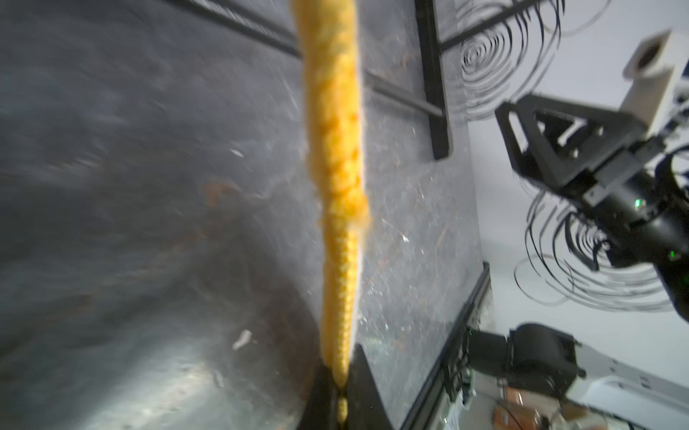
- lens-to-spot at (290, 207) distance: 175 millimeters
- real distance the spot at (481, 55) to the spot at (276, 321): 753 millimeters
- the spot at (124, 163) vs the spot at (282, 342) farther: the spot at (282, 342)
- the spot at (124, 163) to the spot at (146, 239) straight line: 33 millimeters
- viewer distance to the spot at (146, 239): 111 millimeters
